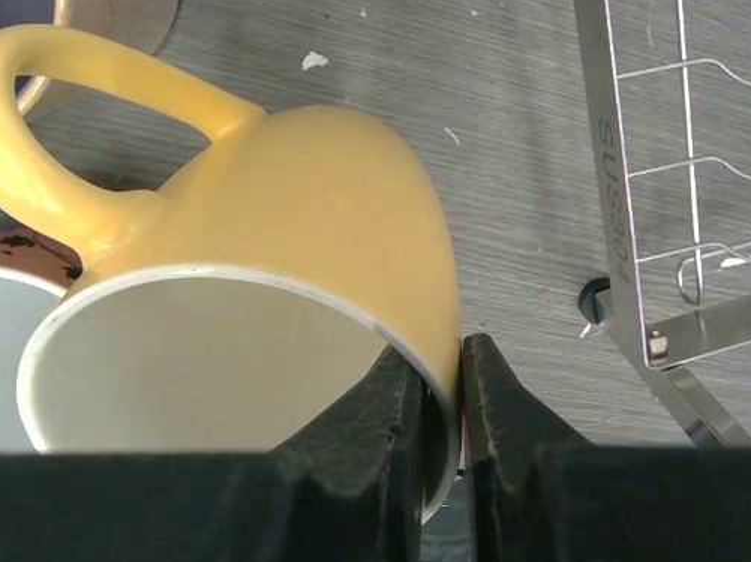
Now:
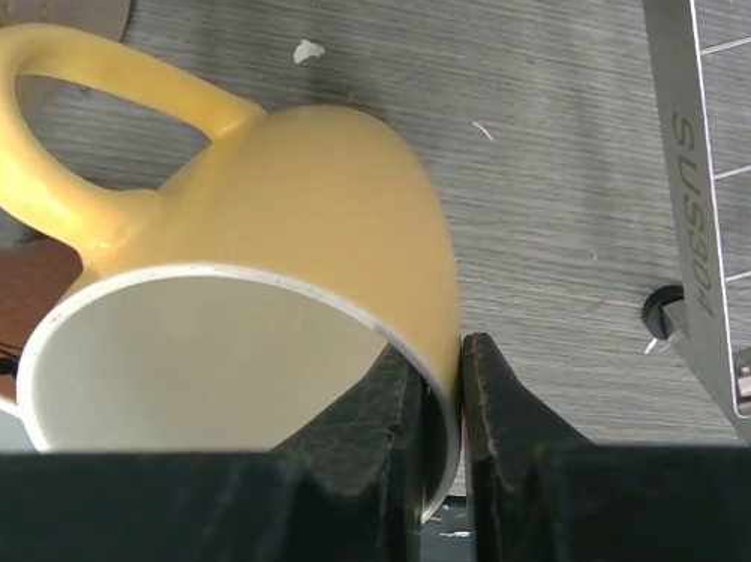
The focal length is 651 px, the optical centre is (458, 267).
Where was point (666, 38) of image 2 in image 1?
[593, 61]
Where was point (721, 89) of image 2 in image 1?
[643, 114]
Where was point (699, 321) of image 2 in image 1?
[619, 291]
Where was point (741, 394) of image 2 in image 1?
[651, 352]
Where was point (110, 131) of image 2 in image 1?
[143, 114]
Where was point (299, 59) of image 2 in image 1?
[306, 66]
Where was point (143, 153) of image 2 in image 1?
[168, 135]
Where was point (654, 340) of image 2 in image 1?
[588, 326]
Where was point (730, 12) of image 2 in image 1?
[650, 54]
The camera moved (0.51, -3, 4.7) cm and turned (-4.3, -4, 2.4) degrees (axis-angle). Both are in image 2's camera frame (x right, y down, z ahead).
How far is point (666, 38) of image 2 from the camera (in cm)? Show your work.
Match in image 1: (593, 61)
Lens distortion: small
Without the rotation = (593, 61) rotated by (4.3, 4, -2.4) degrees = (635, -5)
Shift in y = -5 - 38 = -43 px
Pixels from centre = -5 - 267 = -272 px
Depth = (focal length * move down - pixels from centre * move ahead) / shift = (651 * (-3) - (-272) * 4.7) / (-43) = (-1953 - (-1278.4)) / (-43) = -674.6 / (-43) = 15.7 cm
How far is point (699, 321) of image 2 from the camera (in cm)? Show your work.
Match in image 1: (619, 291)
Lens distortion: small
Without the rotation = (619, 291) rotated by (4.3, 4, -2.4) degrees = (668, 234)
Shift in y = 234 - 321 = -87 px
Pixels from centre = 234 - 267 = -33 px
Depth = (focal length * move down - pixels from centre * move ahead) / shift = (651 * (-3) - (-33) * 4.7) / (-87) = (-1953 - (-155.1)) / (-87) = -1797.9 / (-87) = 20.7 cm
